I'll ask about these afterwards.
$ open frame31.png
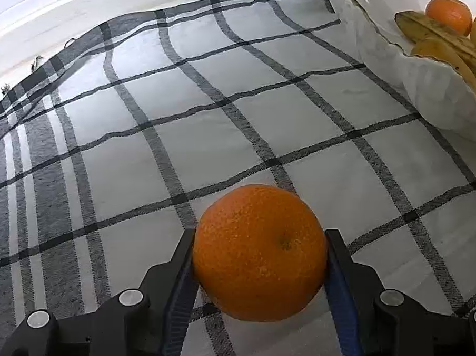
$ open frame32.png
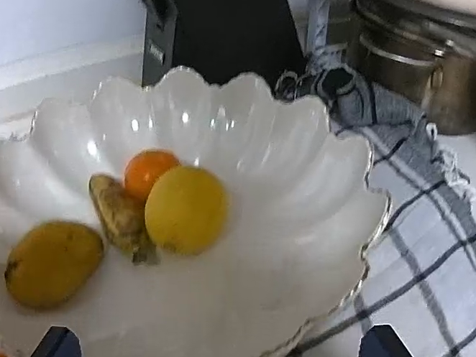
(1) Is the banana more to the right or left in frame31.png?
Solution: Right
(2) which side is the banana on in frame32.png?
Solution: Left
